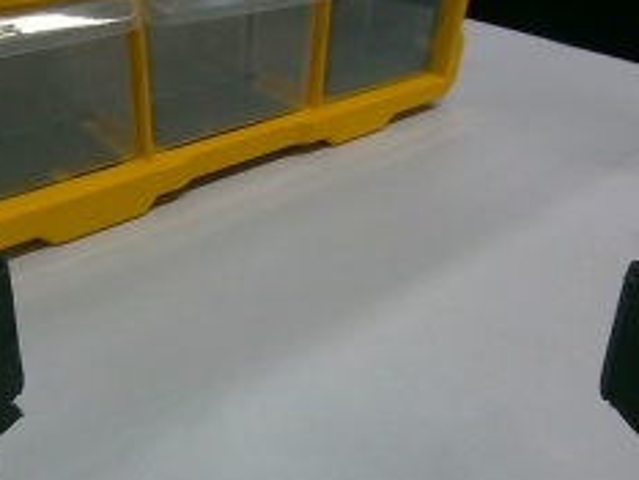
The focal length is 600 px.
In the real scene, pixel (97, 264) and pixel (423, 37) are separated by 28.0 cm, point to point.
The estimated distance from the yellow rail located at (86, 204) to pixel (593, 108) is 39.9 cm.
In the real scene, pixel (522, 80) and pixel (4, 297) are separated by 52.1 cm, point to point.
By my estimate, the yellow rail located at (86, 204) is 27.8 cm from the camera.
The distance from the camera to pixel (4, 297) comes out to 8.1 cm.
Pixel (423, 37) is at a depth of 42.6 cm.
The range from the camera to pixel (593, 108) is 49.3 cm.
Measured point to point, pixel (80, 478) and pixel (475, 382) are 14.8 cm apart.
